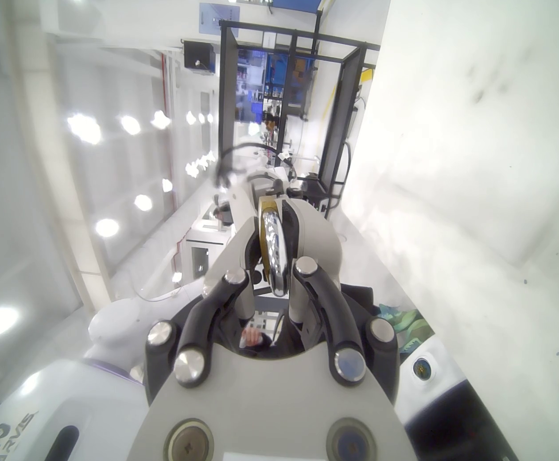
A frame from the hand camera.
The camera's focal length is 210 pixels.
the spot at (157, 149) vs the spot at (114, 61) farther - the spot at (157, 149)
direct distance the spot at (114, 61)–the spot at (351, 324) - 4.94 m
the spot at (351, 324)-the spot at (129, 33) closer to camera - the spot at (351, 324)
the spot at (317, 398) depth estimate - 0.06 m
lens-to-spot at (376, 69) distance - 0.39 m
